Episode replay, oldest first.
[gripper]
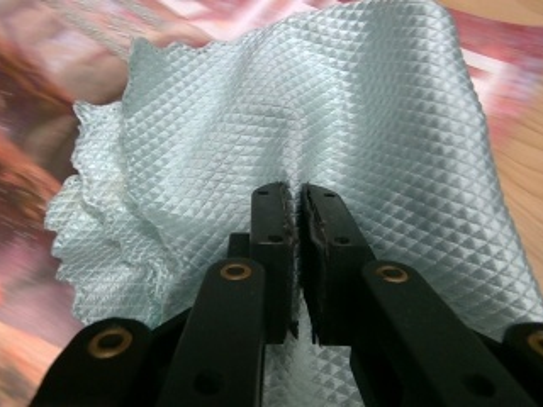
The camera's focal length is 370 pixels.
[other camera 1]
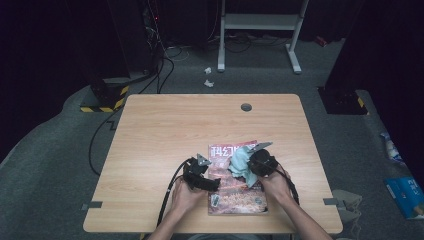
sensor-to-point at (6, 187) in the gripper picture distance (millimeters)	113
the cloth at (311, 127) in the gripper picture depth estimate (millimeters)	107
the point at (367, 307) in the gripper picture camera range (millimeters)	66
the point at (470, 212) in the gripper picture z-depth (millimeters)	88
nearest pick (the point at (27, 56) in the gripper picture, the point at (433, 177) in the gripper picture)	point at (433, 177) in the gripper picture
